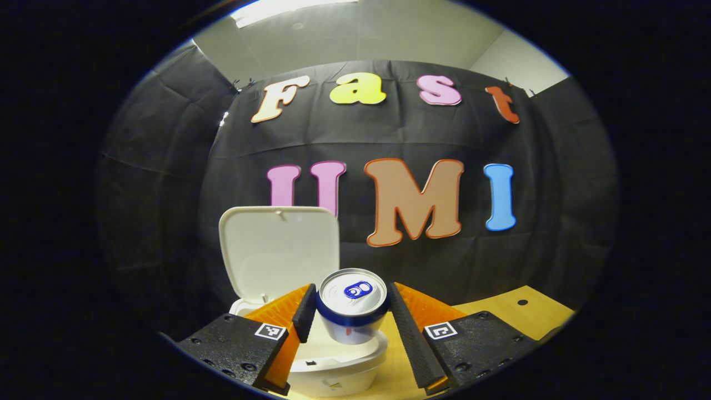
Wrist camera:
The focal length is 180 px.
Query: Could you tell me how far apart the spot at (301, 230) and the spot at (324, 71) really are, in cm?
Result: 87.6 centimeters.
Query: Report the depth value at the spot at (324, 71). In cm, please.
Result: 62.9 centimeters.
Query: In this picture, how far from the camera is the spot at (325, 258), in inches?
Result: 10.2 inches.
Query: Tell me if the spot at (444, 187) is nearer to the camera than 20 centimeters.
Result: No.
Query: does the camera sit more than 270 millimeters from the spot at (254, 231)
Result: No.
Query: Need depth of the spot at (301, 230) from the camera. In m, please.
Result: 0.237 meters.
